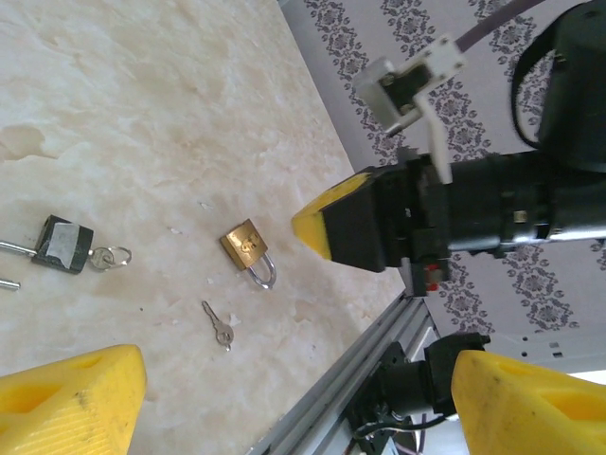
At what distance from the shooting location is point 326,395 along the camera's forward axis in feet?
1.34

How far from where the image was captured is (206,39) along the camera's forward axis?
1.629ft

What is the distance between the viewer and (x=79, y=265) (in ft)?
0.80

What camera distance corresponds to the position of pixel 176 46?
1.432ft

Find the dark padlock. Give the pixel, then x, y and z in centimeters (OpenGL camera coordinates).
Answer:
(64,243), at (-14.9, -0.8, -23.8)

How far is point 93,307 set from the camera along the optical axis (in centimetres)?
24.9

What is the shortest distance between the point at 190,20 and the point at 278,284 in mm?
362

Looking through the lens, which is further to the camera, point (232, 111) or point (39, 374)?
point (232, 111)

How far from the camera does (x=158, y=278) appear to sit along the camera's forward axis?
298mm

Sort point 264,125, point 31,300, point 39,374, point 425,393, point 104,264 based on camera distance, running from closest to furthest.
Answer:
point 39,374
point 31,300
point 104,264
point 425,393
point 264,125

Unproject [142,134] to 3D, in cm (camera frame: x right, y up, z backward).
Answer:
(-14.3, 8.9, -34.3)

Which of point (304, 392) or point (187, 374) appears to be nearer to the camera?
point (187, 374)

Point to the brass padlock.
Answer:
(246,248)

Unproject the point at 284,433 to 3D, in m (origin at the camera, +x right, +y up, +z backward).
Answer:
(-0.011, -0.186, -0.340)

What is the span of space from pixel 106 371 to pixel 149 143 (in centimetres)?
30.6

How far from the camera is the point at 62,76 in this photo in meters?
0.30

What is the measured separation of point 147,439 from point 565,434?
0.840 feet

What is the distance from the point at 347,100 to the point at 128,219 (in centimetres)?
61.7

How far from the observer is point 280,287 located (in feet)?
1.37
